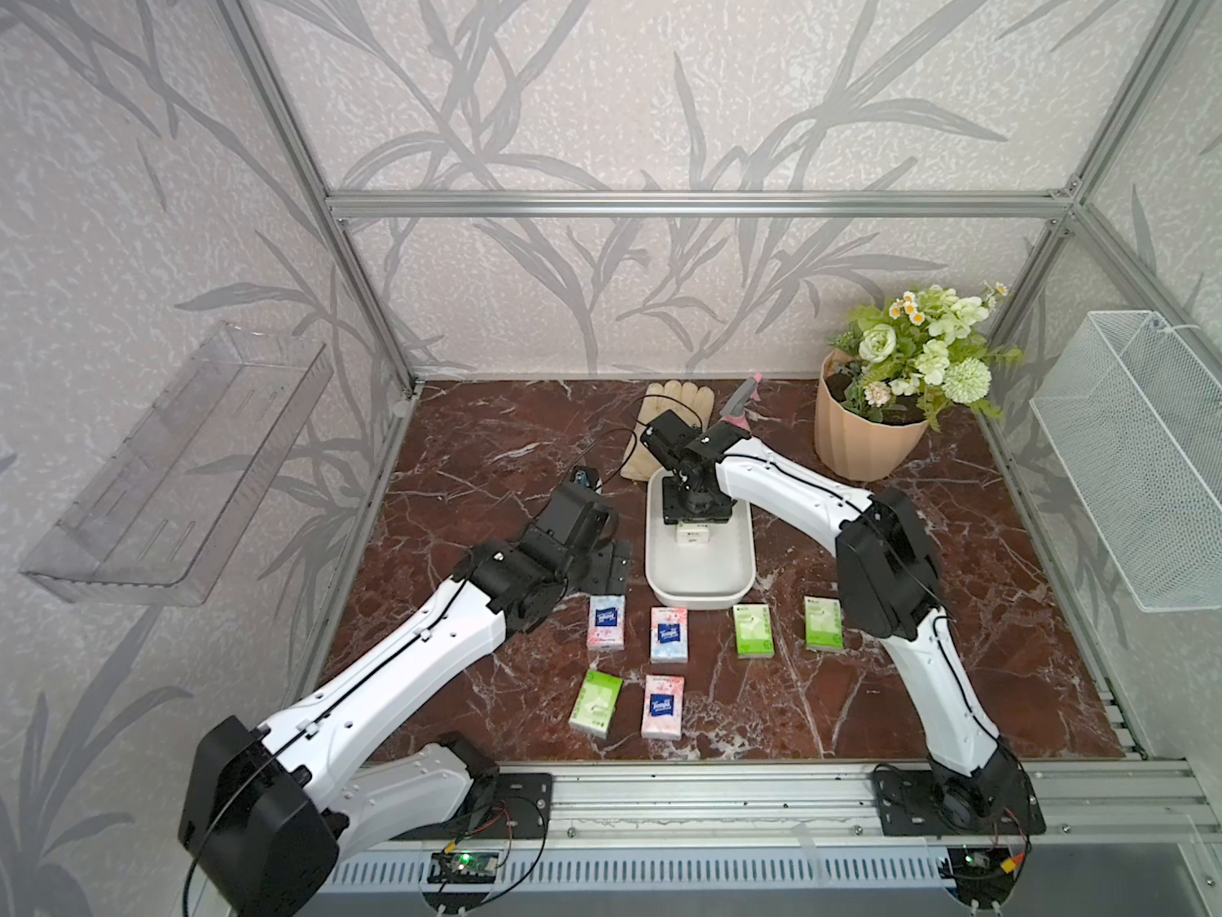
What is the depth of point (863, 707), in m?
0.831
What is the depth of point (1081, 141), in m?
0.906
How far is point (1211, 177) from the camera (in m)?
0.747
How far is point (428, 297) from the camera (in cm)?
111.6
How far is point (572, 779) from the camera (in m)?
0.782
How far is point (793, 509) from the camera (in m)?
0.629
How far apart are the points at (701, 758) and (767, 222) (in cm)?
82.1
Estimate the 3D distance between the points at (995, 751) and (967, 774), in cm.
4.3
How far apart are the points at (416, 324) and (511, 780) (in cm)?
81.2
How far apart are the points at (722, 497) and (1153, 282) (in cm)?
67.4
